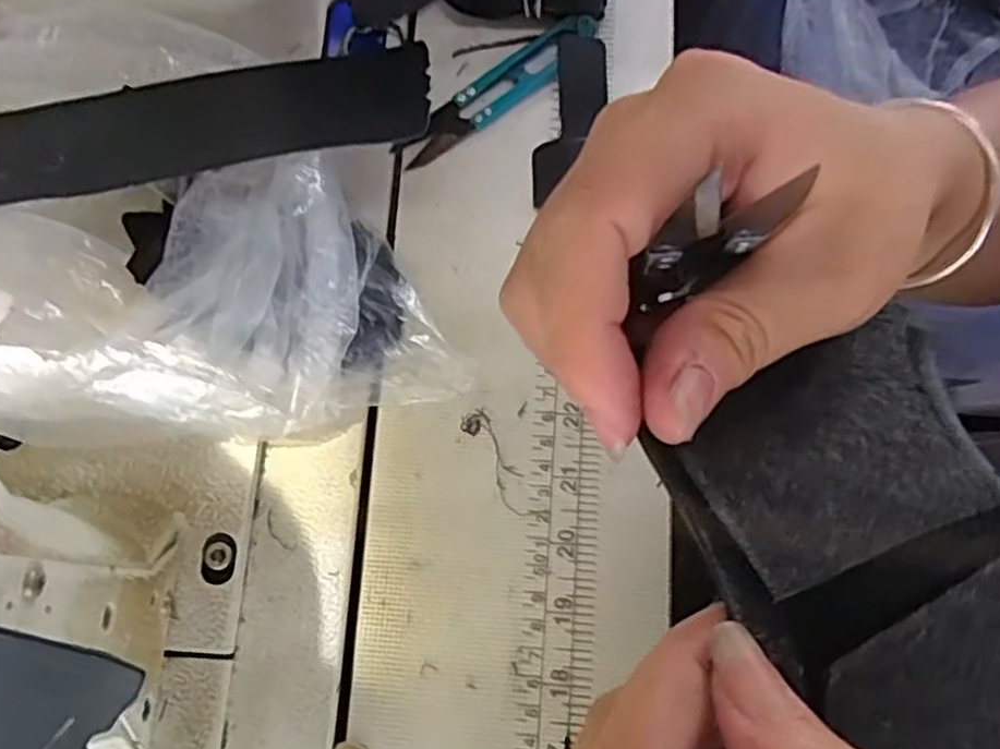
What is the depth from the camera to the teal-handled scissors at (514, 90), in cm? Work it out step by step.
Opposite edges: (408, 164), (597, 38)
Real span across the view ~ 9.9 cm
Span in the image = sqrt((597 - 408)**2 + (164 - 38)**2) = 227 px
Focal length ~ 740 px
Distance from the camera = focal length * real span / span in the image = 740 * 9.9 / 227 = 32.3 cm
